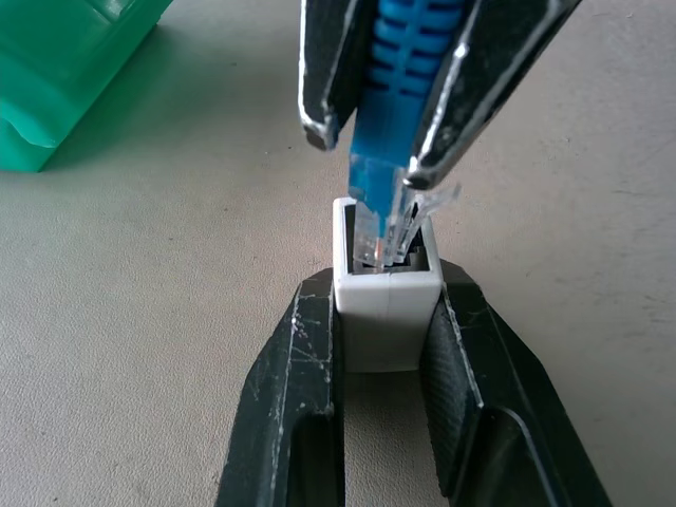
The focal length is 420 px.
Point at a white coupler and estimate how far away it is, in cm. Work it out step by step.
Location: (385, 307)
Edges: (334, 285), (444, 285)
Span in the image = 444 − 334 = 110 px
Physical span ≈ 1.8 cm
Distance = focal length × physical span ÷ span in the image = 420 × 1.8 ÷ 110 = 6.9 cm
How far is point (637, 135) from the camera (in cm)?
13.5
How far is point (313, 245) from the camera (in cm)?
10.9
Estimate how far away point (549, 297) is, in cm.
10.0
